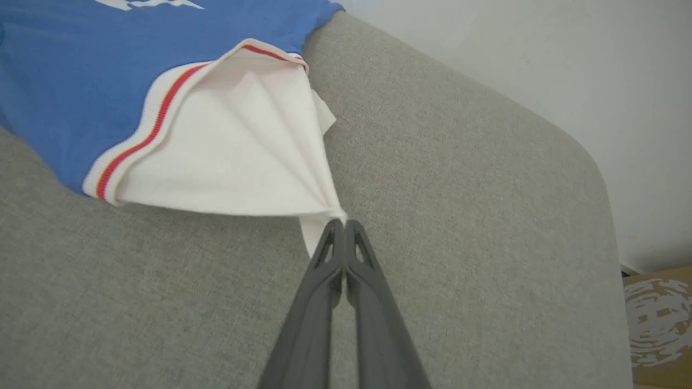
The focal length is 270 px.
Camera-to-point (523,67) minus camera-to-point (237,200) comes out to 0.273 m.
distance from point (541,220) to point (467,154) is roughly 0.088 m
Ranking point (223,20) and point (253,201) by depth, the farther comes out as point (223,20).
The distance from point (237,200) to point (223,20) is 0.174 m.
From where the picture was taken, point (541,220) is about 0.235 m away.
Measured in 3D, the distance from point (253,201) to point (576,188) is 0.327 m.
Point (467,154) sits 0.241 m from the camera.
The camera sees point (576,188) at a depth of 0.277 m.
